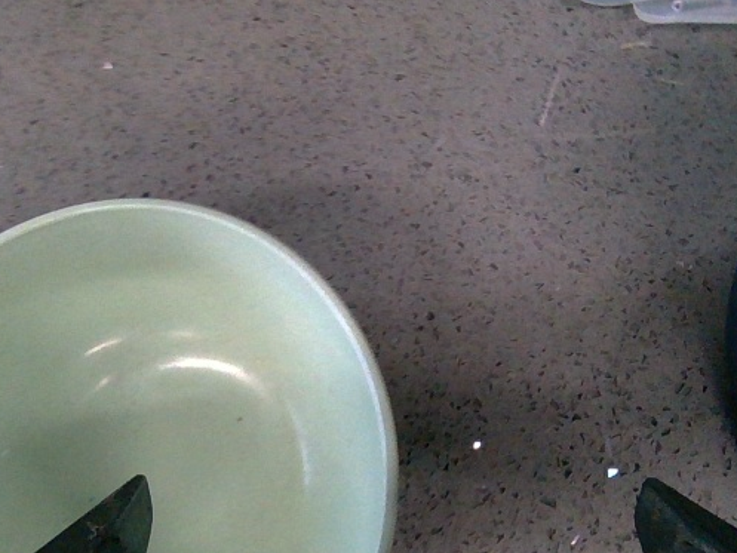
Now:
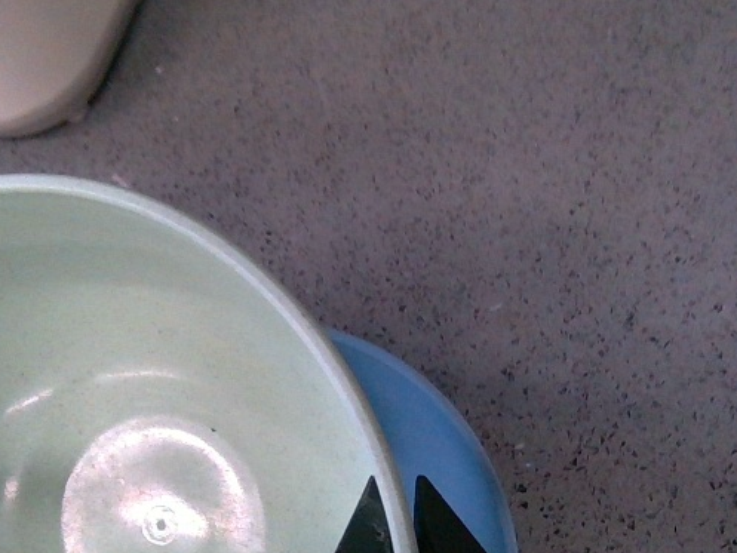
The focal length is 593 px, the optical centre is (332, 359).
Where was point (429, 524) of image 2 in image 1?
on the gripper
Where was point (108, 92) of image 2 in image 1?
out of view
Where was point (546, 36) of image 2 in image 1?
out of view
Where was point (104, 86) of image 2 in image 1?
out of view
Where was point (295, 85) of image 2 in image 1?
out of view
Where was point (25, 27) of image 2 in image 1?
out of view
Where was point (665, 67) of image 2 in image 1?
out of view
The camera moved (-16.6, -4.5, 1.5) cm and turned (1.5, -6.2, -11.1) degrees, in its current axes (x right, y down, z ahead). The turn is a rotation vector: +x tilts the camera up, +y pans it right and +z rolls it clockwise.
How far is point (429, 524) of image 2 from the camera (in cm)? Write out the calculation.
In image 1: it moves with the camera, so can't triangulate
Depth: about 8.4 cm
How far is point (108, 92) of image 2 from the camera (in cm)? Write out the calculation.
In image 1: out of view, so can't triangulate
Depth: about 27.9 cm
